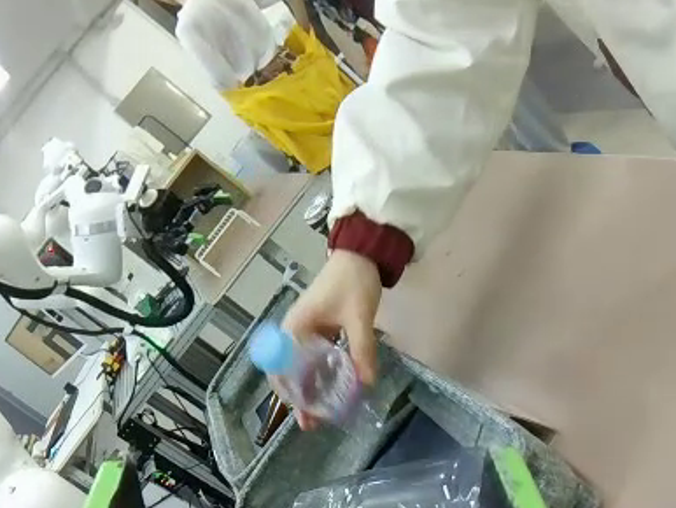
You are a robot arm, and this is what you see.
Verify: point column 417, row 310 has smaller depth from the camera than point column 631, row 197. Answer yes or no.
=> no
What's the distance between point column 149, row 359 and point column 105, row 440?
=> 0.38 m
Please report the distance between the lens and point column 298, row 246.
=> 2.22 m
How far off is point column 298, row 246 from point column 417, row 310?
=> 1.48 m
